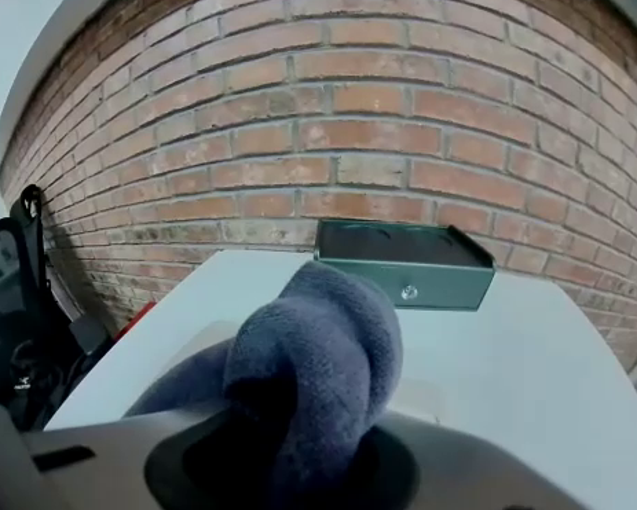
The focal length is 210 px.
Depth estimate for the spot at (211, 204), please. Answer in a sentence.

The camera is 41.2cm from the spot at (211, 204).

In terms of distance to the camera, which is greater: the spot at (147, 213) or the spot at (245, 132)? Answer in a sentence.

The spot at (147, 213) is farther.

Which is further into the scene, the spot at (237, 187) or the spot at (246, 109)? Answer in a sentence.

That would be the spot at (237, 187).

Is the spot at (238, 244) at less than 80cm from the camera? (Y/N)

Y.

how far away is the spot at (103, 337) from the camera in this shot
Tell me briefly.

Roughly 30.5cm.

How far from the spot at (147, 213) is the spot at (238, 244)? Tell me briefly.

About 28.2cm apart.

Give me the direct distance from the spot at (246, 109) to the spot at (245, 132). Tell me briefly.

About 4.2cm apart.

